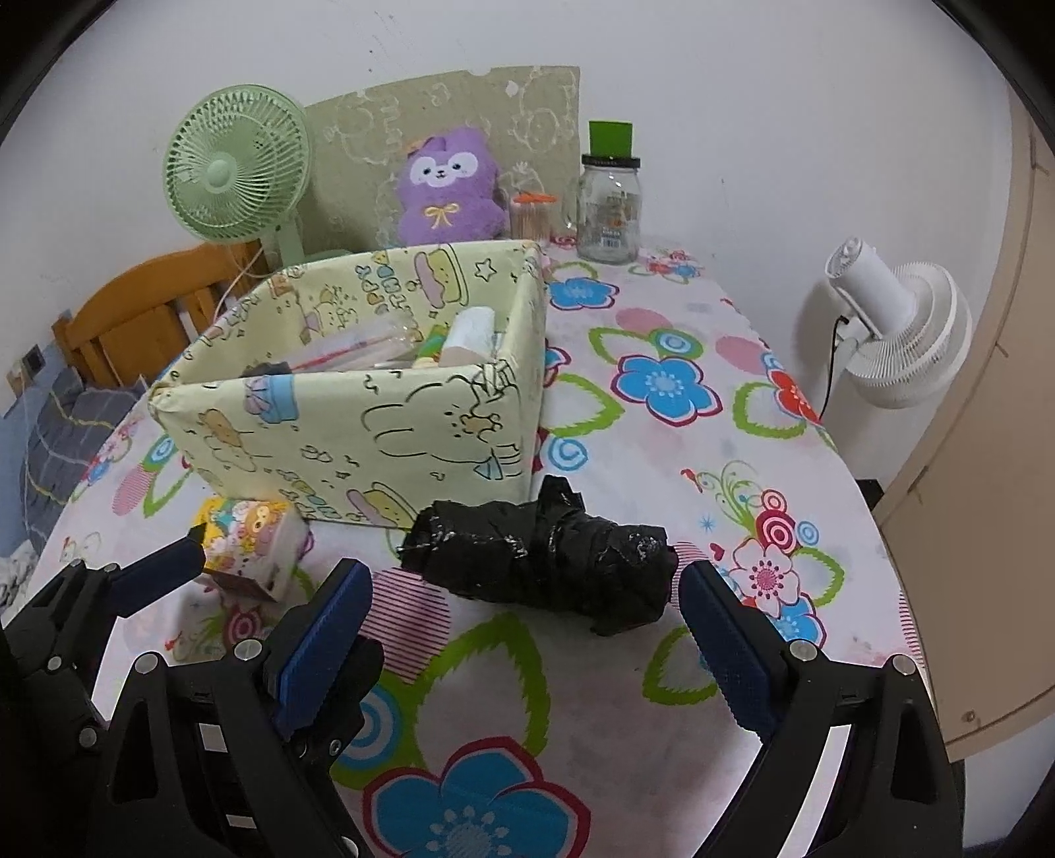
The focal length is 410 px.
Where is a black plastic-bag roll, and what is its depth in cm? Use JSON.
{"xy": [547, 555], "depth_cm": 14.8}
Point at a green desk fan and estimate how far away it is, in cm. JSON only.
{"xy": [239, 204], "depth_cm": 32.1}
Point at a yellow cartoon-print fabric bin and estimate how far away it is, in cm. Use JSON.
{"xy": [361, 448], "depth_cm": 15.2}
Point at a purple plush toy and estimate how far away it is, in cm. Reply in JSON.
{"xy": [448, 180], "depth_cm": 42.5}
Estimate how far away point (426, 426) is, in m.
0.142
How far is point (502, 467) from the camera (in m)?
0.157
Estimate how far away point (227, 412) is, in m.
0.140
